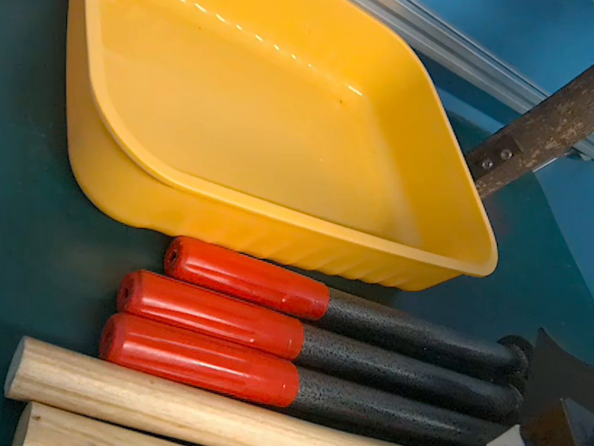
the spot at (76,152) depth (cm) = 27
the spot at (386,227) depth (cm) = 47
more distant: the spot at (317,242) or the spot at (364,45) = spot at (364,45)
